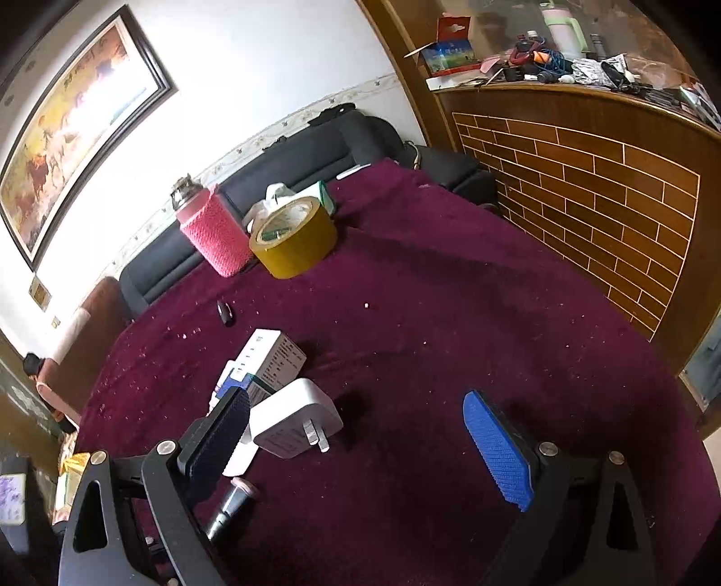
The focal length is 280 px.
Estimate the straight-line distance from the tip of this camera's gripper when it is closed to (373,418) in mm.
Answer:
46

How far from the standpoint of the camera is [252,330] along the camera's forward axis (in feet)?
0.94

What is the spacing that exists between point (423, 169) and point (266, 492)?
1.14 metres

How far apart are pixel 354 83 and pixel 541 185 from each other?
123.5cm

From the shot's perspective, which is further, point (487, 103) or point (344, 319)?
point (487, 103)

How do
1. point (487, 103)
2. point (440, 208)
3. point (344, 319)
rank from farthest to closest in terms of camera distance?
point (487, 103) > point (440, 208) > point (344, 319)

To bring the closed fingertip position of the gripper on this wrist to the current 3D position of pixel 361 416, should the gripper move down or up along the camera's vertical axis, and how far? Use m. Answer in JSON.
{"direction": "down", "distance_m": 0.031}

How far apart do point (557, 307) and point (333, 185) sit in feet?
1.51

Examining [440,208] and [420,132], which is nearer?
[440,208]

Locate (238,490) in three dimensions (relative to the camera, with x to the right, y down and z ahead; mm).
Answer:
(-79, 119, 143)

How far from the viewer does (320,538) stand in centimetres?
11.8

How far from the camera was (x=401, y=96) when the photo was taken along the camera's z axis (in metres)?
1.29

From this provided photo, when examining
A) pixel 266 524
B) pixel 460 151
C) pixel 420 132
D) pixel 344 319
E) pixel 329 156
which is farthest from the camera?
pixel 420 132

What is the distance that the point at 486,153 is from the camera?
830 mm

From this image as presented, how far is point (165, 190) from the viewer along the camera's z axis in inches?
49.61

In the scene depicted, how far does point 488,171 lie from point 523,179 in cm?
22.9

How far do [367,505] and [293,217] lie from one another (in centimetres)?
34.4

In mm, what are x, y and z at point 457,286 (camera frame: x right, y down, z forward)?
(77, -18, 201)

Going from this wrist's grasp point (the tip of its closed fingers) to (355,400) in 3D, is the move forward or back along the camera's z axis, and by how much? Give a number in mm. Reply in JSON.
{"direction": "forward", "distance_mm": 48}

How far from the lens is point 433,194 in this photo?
30.4 cm

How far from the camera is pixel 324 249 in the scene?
1.057 feet

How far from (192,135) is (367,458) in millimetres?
1739

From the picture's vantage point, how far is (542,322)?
0.486 ft

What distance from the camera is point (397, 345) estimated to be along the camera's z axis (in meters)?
0.19

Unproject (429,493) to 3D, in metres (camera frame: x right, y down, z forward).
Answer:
(0.038, 0.094, 0.117)

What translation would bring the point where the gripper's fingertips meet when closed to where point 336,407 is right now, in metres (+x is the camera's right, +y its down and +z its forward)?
(-0.014, 0.029, 0.050)

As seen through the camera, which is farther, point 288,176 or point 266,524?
point 288,176
